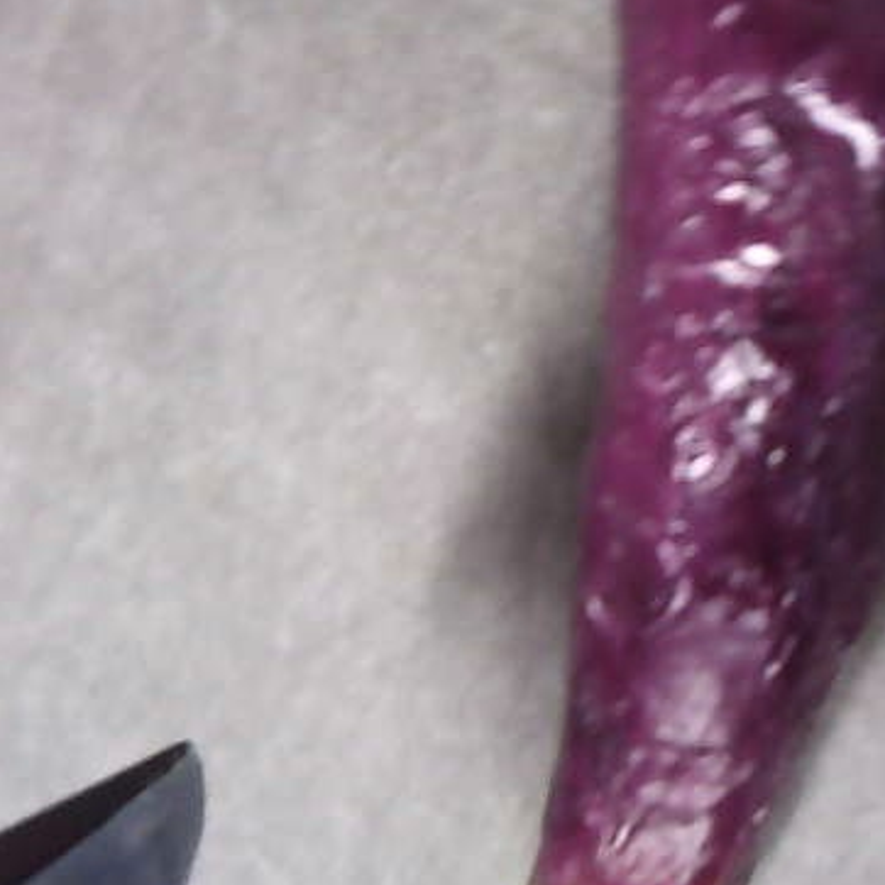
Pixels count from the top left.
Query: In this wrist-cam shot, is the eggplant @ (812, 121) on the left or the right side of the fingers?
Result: right
